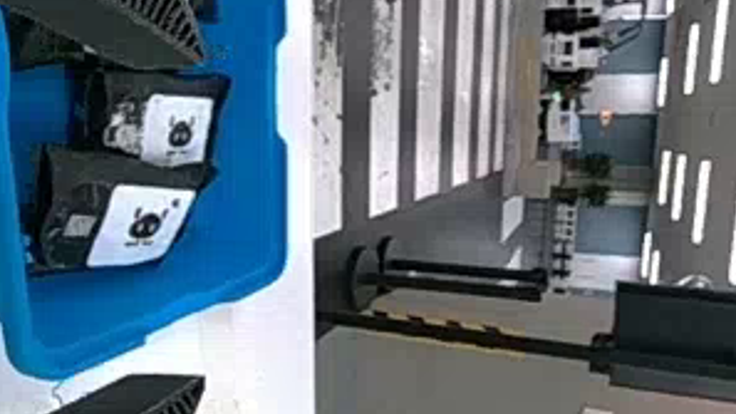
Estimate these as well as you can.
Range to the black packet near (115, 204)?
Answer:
0.324 m
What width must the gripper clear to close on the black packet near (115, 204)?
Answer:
0.098 m
